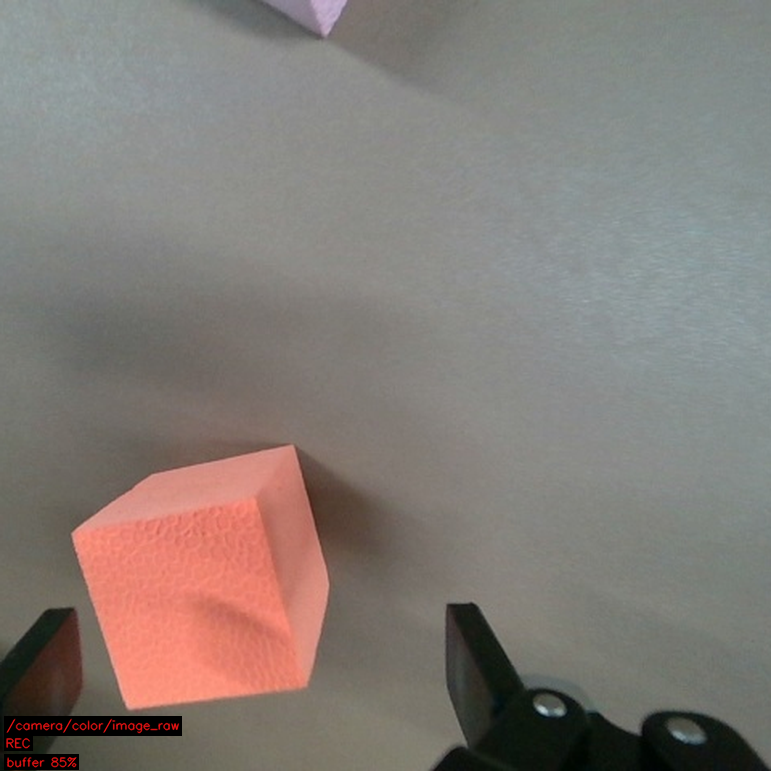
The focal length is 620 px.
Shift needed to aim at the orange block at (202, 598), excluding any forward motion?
Left 0.018m, then up 0.000m.

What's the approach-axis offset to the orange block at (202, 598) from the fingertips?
~0.009m.

